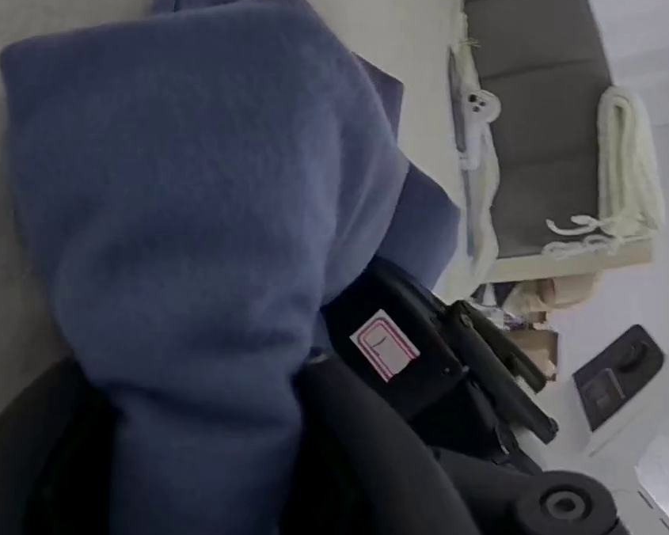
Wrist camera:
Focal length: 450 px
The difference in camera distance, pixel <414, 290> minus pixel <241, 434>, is 3.5 in.
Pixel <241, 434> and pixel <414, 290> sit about 4.0 in from each other.
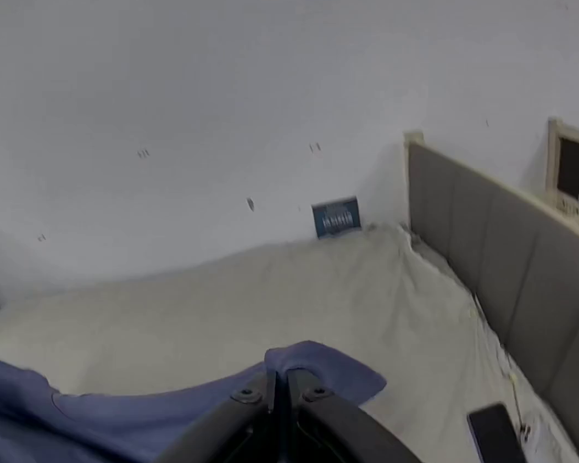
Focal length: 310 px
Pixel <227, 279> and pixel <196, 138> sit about 19.7 in from each other.
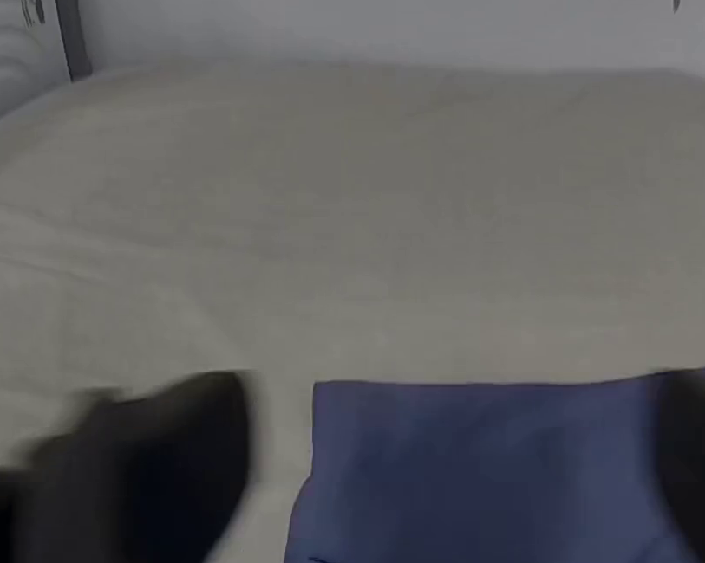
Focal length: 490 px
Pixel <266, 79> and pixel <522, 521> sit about 35.6 in from each other.
